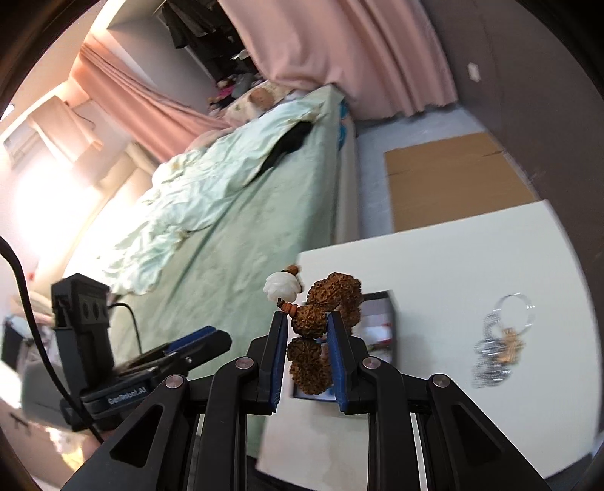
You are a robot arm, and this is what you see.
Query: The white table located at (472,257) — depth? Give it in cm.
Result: about 24.3 cm
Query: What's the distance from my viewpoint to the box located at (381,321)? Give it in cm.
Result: about 26.1 cm
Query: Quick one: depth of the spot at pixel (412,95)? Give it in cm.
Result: about 111.0 cm
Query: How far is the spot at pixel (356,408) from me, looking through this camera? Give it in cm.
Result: about 6.3 cm
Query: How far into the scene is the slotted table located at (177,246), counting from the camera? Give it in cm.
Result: I can't find the slotted table in this picture.
